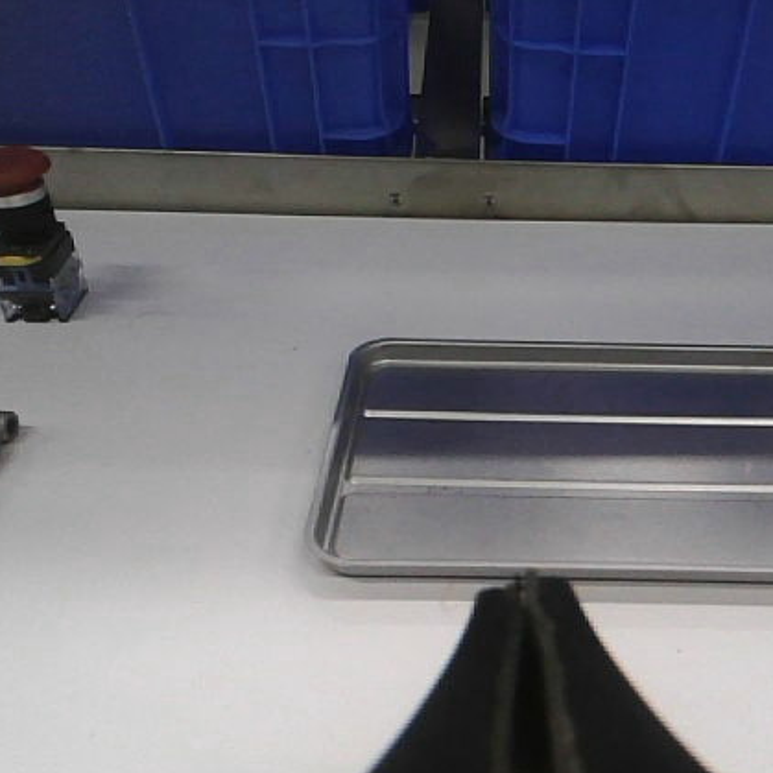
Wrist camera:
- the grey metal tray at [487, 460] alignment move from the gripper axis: left by 1.3 centimeters / down by 8.1 centimeters
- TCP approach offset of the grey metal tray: 24.2 centimeters
